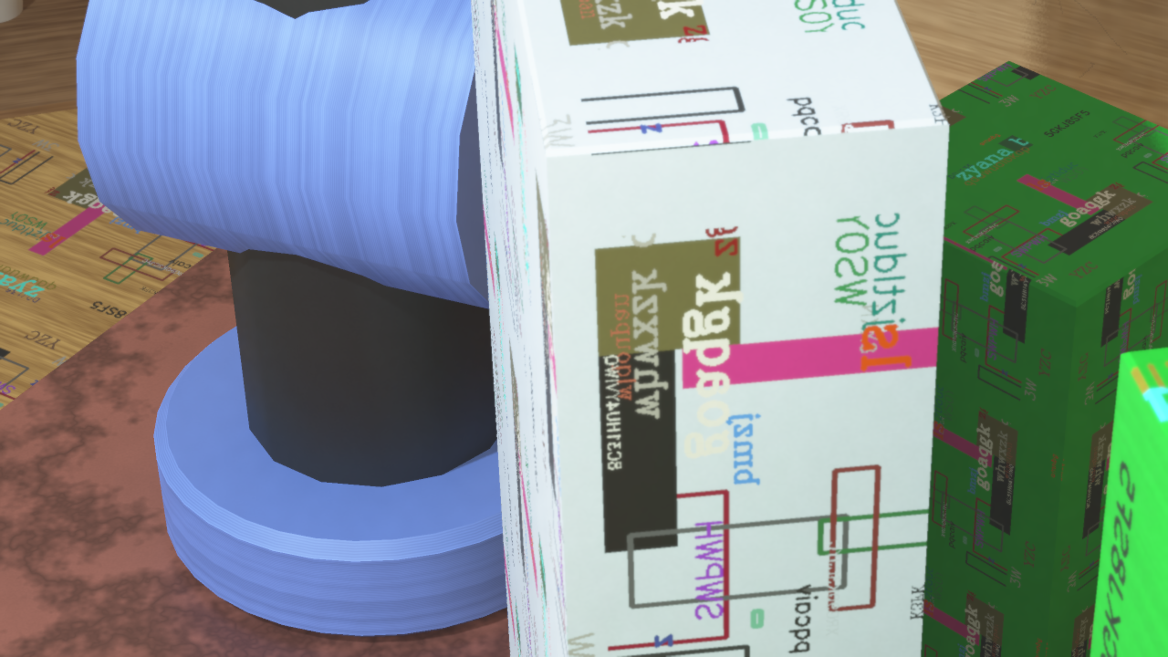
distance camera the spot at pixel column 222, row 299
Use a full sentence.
The distance between the camera and the spot at pixel column 222, row 299 comes out to 918 millimetres.
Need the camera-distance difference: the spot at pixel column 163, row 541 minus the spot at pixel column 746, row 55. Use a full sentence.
The depth gap between the spot at pixel column 746, row 55 and the farther spot at pixel column 163, row 541 is 391 millimetres.
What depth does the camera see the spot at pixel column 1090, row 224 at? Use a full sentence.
The scene depth at the spot at pixel column 1090, row 224 is 577 millimetres.
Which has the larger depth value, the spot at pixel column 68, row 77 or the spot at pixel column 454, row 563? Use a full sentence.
Of the spot at pixel column 68, row 77 and the spot at pixel column 454, row 563, the one sitting further away is the spot at pixel column 68, row 77.
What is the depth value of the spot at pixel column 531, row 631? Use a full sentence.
The range from the camera to the spot at pixel column 531, row 631 is 594 millimetres.
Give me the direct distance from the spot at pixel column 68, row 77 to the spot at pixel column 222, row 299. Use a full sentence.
The distance from the spot at pixel column 68, row 77 to the spot at pixel column 222, row 299 is 1538 millimetres.
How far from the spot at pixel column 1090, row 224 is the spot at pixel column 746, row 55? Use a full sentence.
Taking depth into account, the spot at pixel column 746, row 55 and the spot at pixel column 1090, row 224 are 174 millimetres apart.
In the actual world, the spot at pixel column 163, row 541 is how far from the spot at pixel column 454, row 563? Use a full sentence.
The distance separating the spot at pixel column 163, row 541 and the spot at pixel column 454, row 563 is roughly 103 millimetres.
